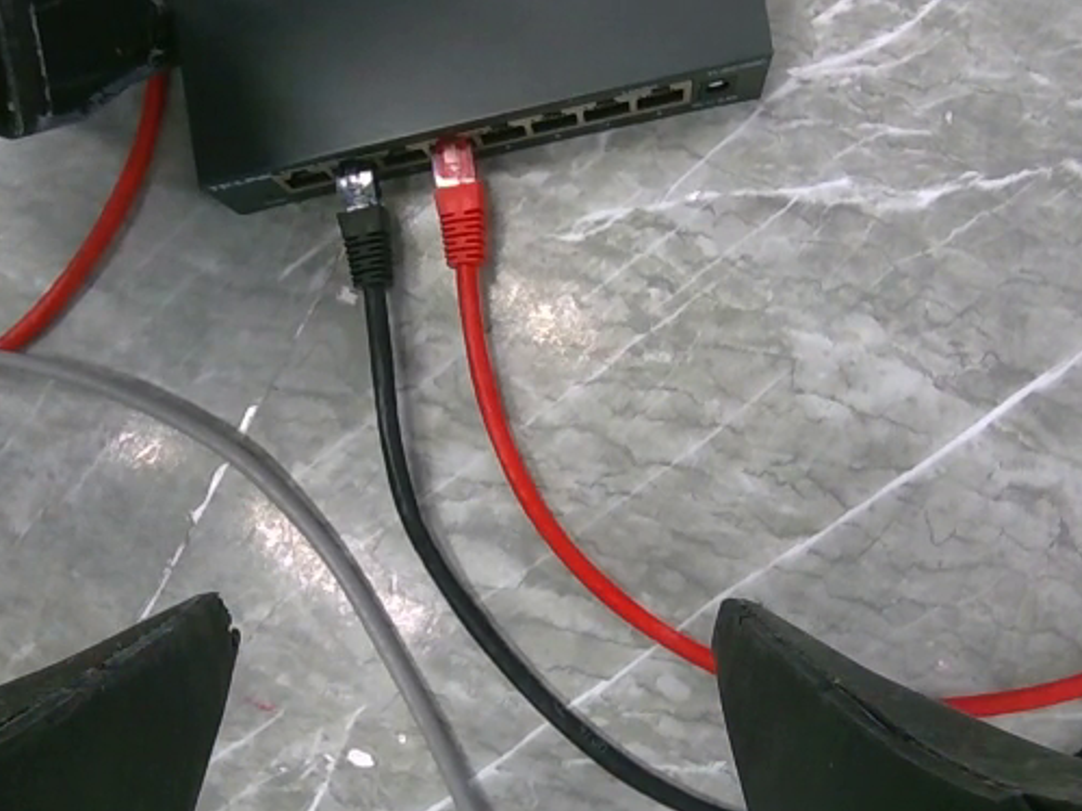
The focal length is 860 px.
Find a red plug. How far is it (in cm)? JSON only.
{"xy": [462, 202], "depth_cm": 23.7}
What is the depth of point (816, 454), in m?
0.24
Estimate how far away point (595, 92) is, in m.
0.22
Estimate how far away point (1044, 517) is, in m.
0.23
